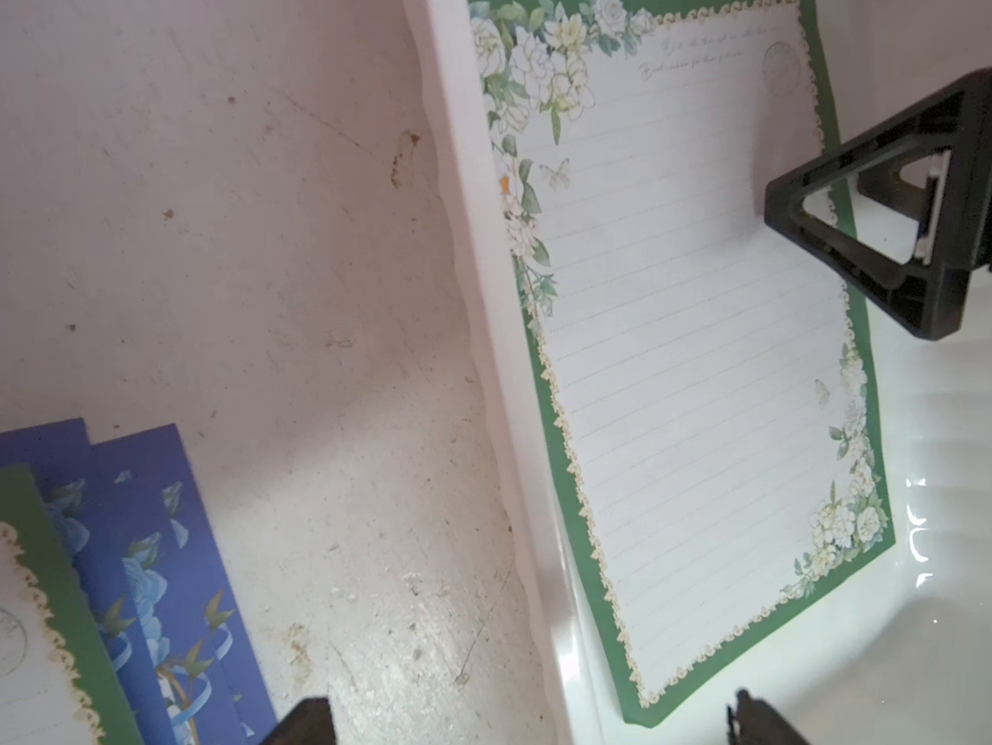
Q: Report the distance the green-bordered stationery paper sheet at pixel (656,87) lies ahead of the fingertips along the gripper's heading. Use mm. Answer in JSON.
A: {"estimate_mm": 165}
Q: The green-bordered stationery paper sheet at pixel (656,87), left of the hand or right of it? Answer in JSON.
A: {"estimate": "right"}
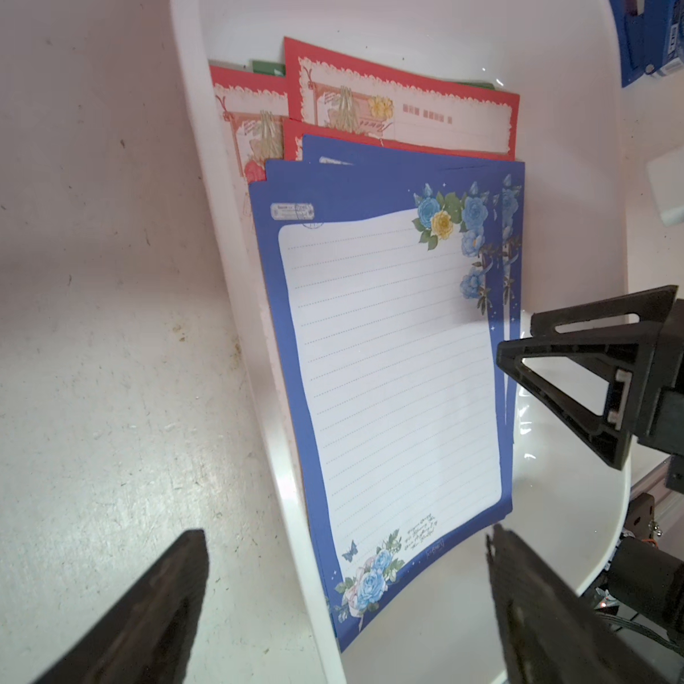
Q: Report the distance the stationery paper at pixel (351,96) lies ahead of the fingertips along the gripper's heading. Use mm. Answer in JSON.
A: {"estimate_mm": 180}
Q: The white storage box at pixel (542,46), left of the hand or right of it? Answer in JSON.
A: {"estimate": "right"}
